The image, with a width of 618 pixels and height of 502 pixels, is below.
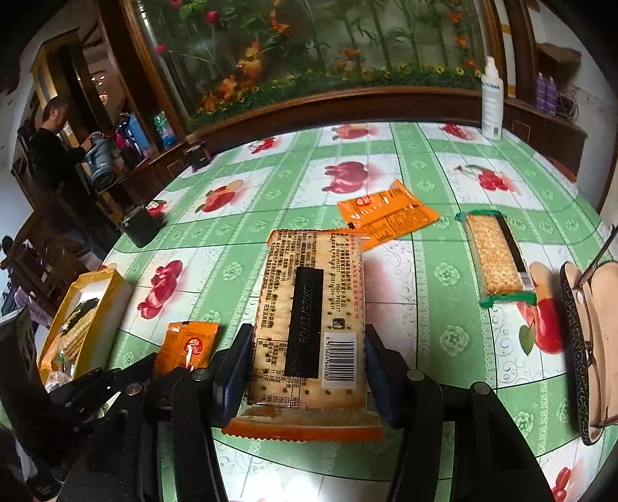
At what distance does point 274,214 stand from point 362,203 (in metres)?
0.11

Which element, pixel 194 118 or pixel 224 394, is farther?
pixel 194 118

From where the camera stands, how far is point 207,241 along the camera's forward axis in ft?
0.94

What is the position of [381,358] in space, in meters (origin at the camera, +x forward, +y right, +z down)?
(0.086, 0.030, 0.037)

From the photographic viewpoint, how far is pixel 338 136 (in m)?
0.41

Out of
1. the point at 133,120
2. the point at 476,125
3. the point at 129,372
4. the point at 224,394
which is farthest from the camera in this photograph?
the point at 133,120

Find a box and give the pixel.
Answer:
[83,309]

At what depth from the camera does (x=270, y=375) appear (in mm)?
97

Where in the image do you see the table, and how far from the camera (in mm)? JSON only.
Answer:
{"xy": [425, 185], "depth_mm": 251}

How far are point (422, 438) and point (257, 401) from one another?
71 millimetres

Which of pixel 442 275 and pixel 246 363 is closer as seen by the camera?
pixel 246 363

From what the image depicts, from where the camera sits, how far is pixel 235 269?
23.7cm

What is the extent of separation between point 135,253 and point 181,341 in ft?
0.87

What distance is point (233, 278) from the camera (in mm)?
229

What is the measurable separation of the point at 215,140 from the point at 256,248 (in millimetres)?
1220

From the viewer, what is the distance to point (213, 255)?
10.37 inches

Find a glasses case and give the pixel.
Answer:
[587,347]

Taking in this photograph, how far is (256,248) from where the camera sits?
24.9 centimetres

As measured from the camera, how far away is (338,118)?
0.96m

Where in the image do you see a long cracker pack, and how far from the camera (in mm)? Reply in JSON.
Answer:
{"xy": [309, 320], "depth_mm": 113}

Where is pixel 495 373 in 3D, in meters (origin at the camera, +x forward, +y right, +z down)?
(0.109, 0.128, 0.072)
